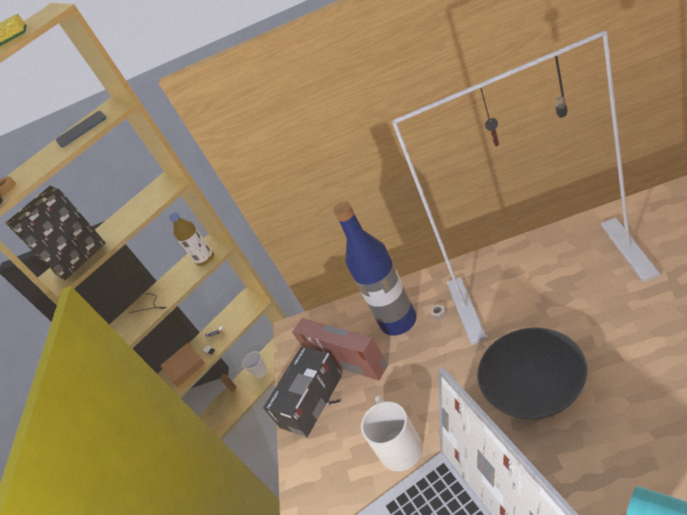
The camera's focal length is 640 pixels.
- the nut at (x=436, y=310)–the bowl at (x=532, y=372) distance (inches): 9.1
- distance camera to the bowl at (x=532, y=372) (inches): 41.6
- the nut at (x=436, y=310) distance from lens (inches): 48.2
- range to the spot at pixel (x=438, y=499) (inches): 37.7
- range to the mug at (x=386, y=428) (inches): 41.9
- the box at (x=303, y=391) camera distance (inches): 44.0
